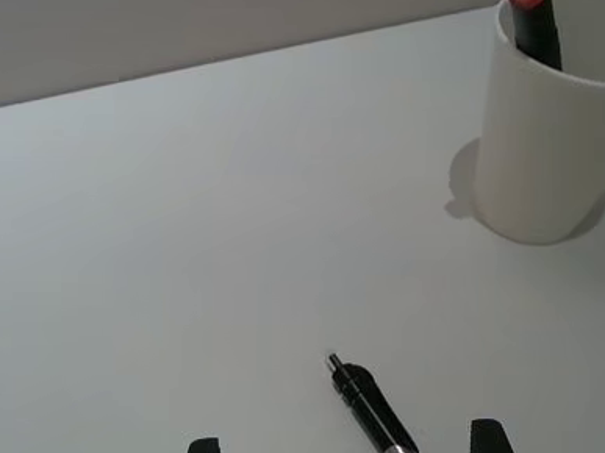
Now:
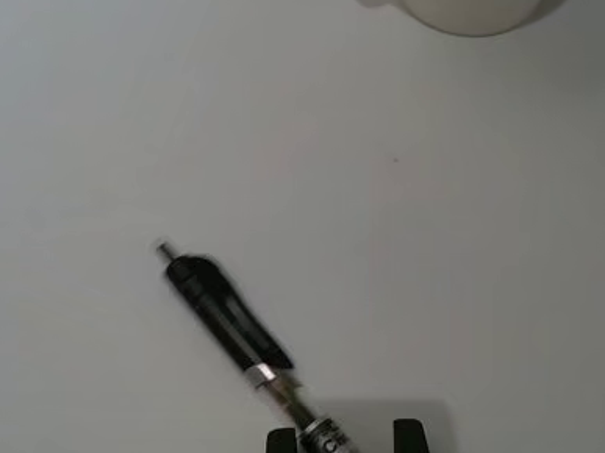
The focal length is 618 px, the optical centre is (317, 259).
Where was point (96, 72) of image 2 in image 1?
[262, 242]
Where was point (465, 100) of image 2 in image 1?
[527, 288]
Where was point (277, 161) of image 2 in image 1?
[394, 317]
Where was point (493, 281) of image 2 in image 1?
[553, 417]
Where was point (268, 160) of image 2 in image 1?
[387, 315]
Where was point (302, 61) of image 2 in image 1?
[410, 250]
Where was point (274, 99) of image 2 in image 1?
[390, 274]
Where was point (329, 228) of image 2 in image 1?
[432, 368]
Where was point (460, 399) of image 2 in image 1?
out of view
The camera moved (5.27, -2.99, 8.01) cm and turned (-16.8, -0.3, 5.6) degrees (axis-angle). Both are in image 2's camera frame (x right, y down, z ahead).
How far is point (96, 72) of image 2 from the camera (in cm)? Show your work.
Same point in image 1: (262, 242)
Lens distortion: small
Without the rotation = (262, 242) rotated by (16.8, 0.3, -5.6) degrees = (252, 60)
Shift in x = 252 - 96 = 156 px
Pixels from centre = 252 - 317 = -65 px
Depth = (focal length · move right - pixels from centre · move ahead) / shift = (618 · 5.27 - (-65) · 8.01) / 156 = (3256.86 - (-520.65)) / 156 = 3777.51 / 156 = 24.2 cm
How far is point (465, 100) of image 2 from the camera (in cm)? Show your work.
Same point in image 1: (527, 288)
Lens distortion: small
Without the rotation = (527, 288) rotated by (16.8, 0.3, -5.6) degrees = (531, 82)
Shift in x = 531 - 465 = 66 px
Pixels from centre = 531 - 317 = 214 px
Depth = (focal length · move right - pixels from centre · move ahead) / shift = (618 · 5.27 - 214 · 8.01) / 66 = (3256.86 - 1714.14) / 66 = 1542.72 / 66 = 23.4 cm
